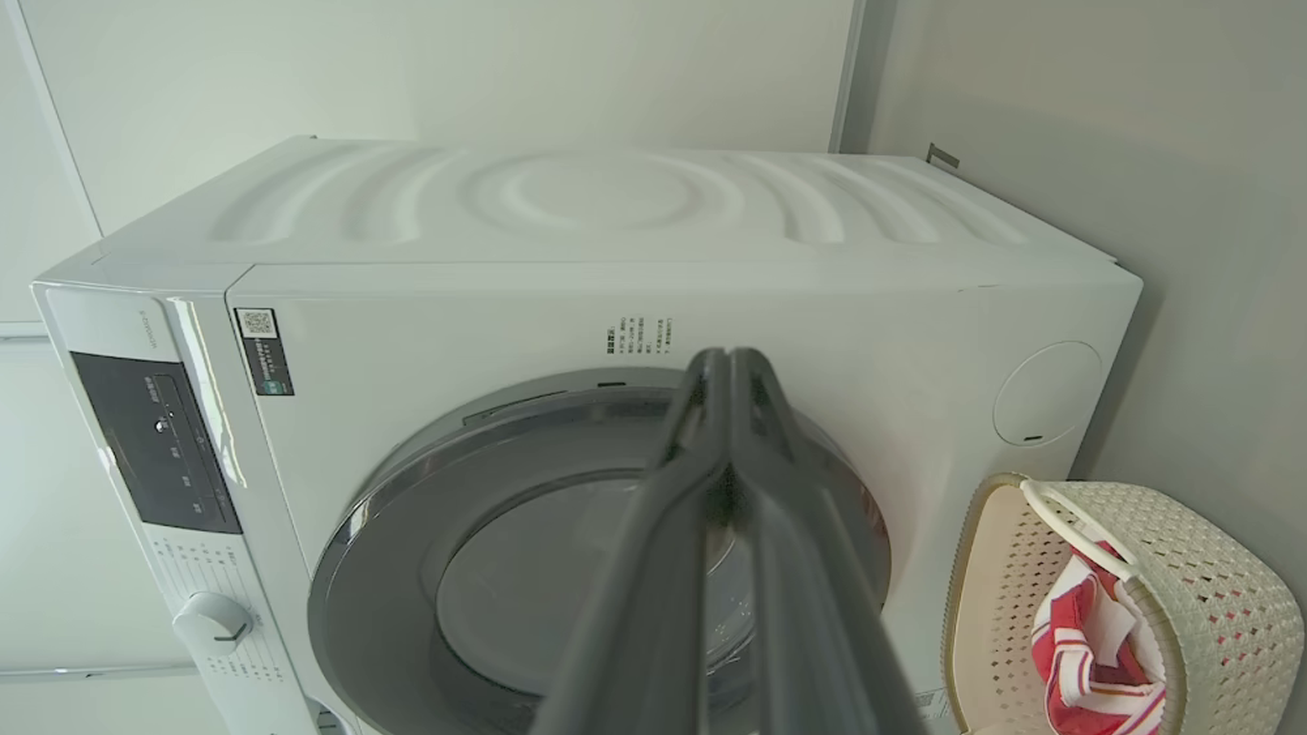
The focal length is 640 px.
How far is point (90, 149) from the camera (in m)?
0.813
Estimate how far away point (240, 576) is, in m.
0.476
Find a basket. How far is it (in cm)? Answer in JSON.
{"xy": [1225, 622], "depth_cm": 38.1}
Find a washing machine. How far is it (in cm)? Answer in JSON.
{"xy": [377, 341], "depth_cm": 40.2}
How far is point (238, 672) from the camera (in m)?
0.524
